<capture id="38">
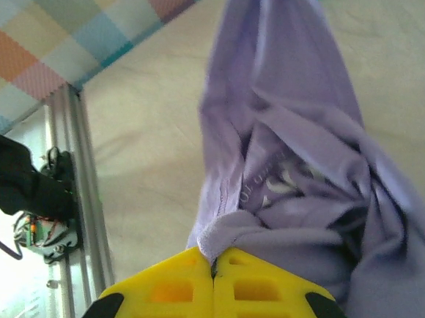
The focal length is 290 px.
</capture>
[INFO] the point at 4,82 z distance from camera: 0.603 meters
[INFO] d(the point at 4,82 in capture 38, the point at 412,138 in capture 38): 0.736 meters
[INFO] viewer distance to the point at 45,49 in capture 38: 0.587 meters
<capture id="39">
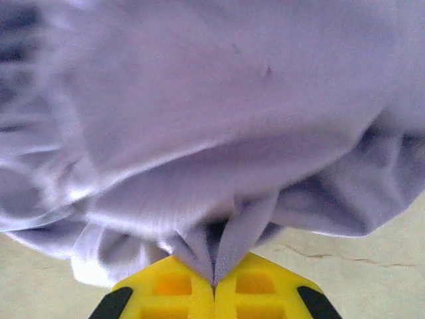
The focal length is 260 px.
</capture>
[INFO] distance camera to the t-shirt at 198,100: 0.103 meters
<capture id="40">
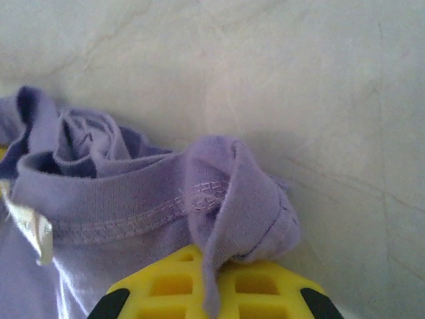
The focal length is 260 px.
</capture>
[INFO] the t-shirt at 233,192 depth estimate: 0.070 meters
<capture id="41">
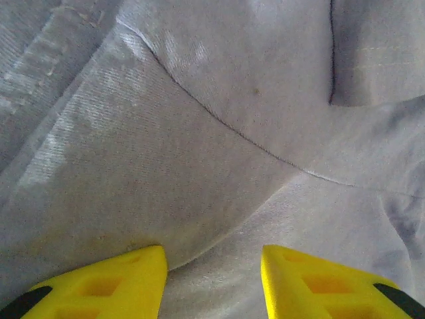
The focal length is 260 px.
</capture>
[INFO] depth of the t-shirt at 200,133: 0.091 meters
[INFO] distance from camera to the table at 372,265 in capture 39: 0.142 meters
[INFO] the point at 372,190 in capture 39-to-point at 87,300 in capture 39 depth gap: 0.072 meters
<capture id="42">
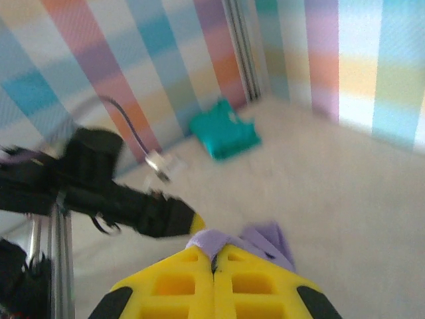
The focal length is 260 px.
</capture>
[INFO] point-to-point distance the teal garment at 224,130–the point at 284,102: 0.240 meters
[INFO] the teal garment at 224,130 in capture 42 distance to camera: 0.704 meters
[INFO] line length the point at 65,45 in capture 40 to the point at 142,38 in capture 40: 0.063 meters
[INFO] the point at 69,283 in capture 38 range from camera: 0.410 meters
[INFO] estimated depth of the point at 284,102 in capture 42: 0.805 meters
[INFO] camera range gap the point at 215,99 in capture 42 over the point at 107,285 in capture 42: 0.389 meters
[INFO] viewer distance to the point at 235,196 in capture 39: 0.095 meters
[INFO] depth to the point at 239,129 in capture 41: 0.099 meters
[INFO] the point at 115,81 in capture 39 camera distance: 0.115 meters
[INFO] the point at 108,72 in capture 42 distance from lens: 0.683 meters
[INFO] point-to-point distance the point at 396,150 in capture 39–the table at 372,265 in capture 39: 0.064 meters
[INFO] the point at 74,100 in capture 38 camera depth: 0.634 meters
